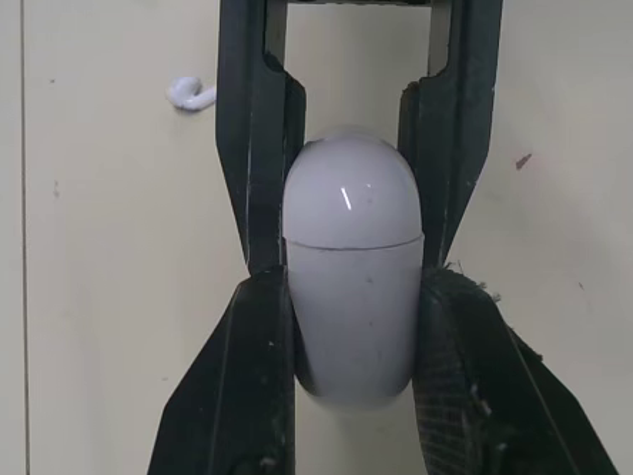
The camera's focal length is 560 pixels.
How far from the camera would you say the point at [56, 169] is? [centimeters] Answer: 27.9
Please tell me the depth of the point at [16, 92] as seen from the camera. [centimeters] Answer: 32.4
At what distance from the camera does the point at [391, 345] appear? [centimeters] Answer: 8.1
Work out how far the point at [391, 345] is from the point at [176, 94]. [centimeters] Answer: 20.6
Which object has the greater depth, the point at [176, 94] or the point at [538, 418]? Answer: point at [176, 94]
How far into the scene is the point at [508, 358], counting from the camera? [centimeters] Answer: 6.8
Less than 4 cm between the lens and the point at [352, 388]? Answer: Nope
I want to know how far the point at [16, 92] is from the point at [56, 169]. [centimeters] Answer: 8.1
